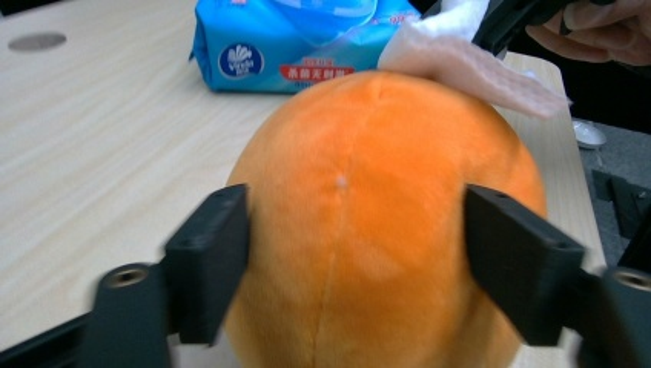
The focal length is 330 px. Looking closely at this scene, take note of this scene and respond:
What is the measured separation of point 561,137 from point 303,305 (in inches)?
11.40

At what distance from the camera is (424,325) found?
7.7 centimetres

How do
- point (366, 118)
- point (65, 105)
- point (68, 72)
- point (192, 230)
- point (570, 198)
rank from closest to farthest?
point (192, 230) → point (366, 118) → point (570, 198) → point (65, 105) → point (68, 72)

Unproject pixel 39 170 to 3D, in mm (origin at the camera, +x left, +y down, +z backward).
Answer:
(182, -8, -210)

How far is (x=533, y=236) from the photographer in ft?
0.220

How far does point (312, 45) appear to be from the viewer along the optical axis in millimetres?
257

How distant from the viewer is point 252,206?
0.092 meters

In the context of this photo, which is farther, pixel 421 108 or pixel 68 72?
pixel 68 72

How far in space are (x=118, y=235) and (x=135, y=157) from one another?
0.066 meters

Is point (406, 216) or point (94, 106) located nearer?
point (406, 216)

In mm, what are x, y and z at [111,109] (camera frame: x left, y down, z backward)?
(168, -59, -261)

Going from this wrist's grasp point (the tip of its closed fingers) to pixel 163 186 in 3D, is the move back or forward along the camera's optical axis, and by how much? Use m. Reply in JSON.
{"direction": "forward", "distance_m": 0.095}

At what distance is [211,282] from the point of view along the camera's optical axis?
6.5cm

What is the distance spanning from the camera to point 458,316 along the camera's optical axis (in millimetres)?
81

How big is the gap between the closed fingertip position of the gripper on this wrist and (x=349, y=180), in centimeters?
3.2

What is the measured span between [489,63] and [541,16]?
0.049 metres

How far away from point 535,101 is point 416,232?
7.0 centimetres

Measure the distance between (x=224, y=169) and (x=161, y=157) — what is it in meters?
0.046

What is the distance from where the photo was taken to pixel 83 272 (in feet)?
0.538

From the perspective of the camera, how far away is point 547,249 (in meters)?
0.064

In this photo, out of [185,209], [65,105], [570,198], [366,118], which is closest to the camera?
[366,118]

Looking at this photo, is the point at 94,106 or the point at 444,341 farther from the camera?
the point at 94,106

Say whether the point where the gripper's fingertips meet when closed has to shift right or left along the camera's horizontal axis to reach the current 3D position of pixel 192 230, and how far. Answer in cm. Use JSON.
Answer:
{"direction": "left", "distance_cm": 3.8}

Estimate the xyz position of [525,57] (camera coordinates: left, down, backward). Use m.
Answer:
(-0.236, -0.148, -0.386)

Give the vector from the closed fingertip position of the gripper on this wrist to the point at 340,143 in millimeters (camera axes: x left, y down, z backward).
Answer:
(7, -17, 27)

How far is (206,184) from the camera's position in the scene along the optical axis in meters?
0.210

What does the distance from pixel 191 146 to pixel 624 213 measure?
135.2cm
